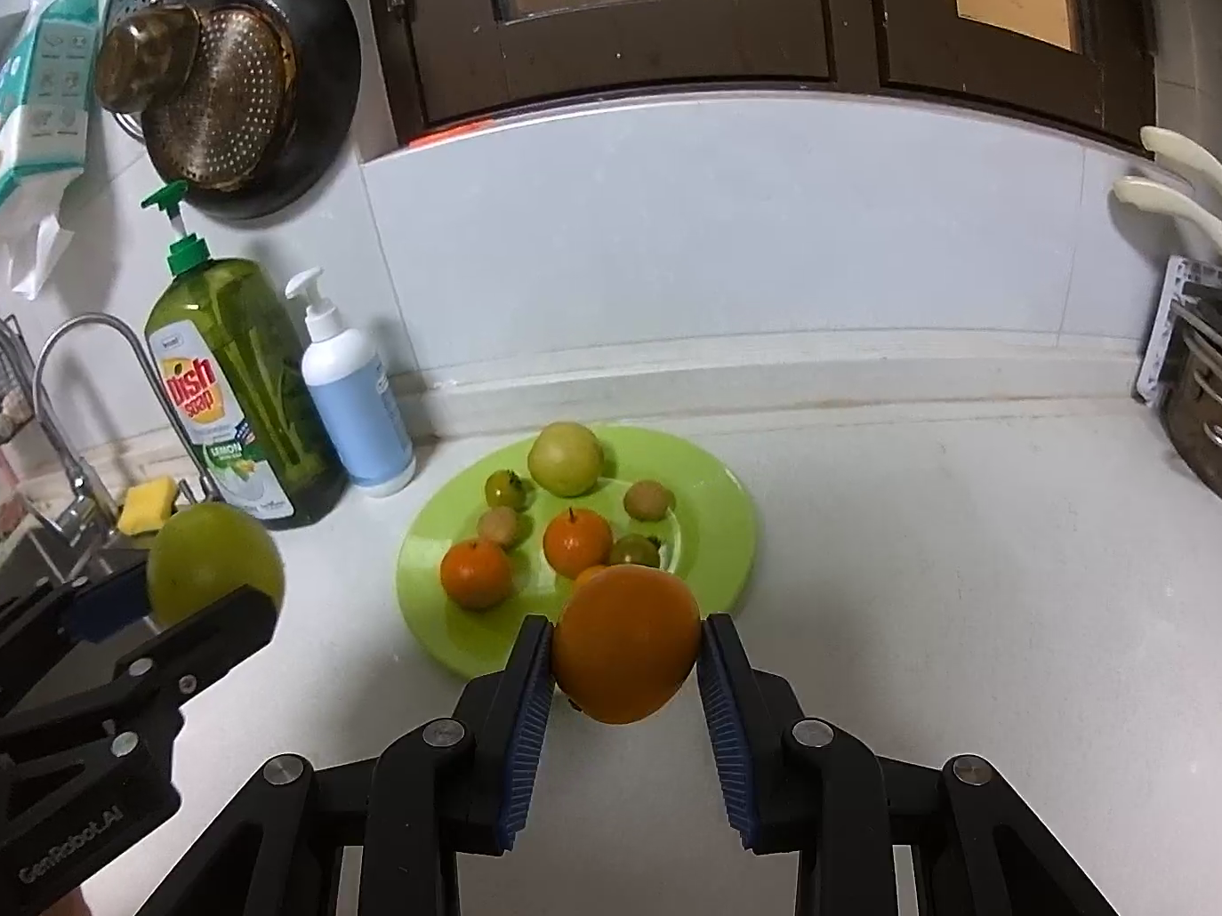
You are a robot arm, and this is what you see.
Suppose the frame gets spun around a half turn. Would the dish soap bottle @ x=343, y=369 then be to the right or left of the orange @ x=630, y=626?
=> right
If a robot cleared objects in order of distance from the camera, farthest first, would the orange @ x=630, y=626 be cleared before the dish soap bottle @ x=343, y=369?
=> no
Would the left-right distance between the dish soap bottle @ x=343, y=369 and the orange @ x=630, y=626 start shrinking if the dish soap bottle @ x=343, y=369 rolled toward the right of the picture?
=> yes
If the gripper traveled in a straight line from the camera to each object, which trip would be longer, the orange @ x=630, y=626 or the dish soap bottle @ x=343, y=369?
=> the dish soap bottle
